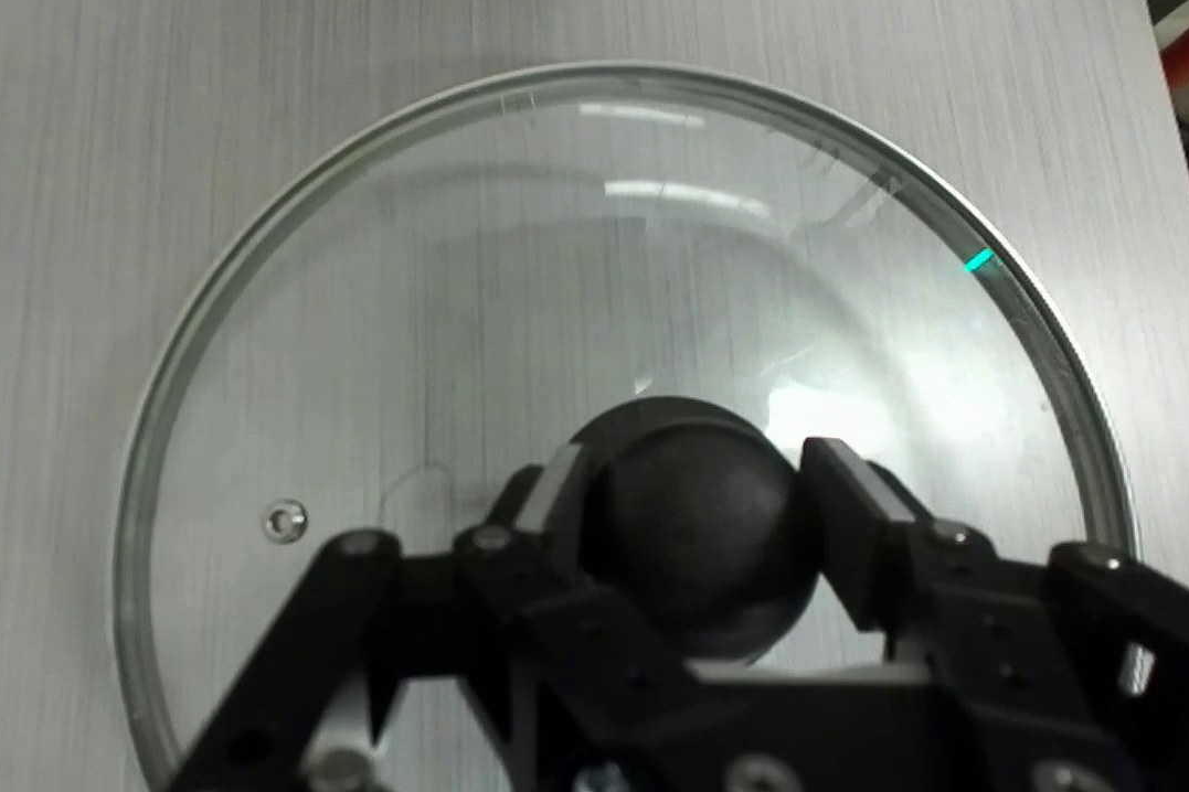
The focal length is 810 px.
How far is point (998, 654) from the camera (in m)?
0.09
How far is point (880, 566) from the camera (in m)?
0.13
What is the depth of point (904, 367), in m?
0.25
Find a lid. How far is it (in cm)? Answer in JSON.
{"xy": [606, 233], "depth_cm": 24.6}
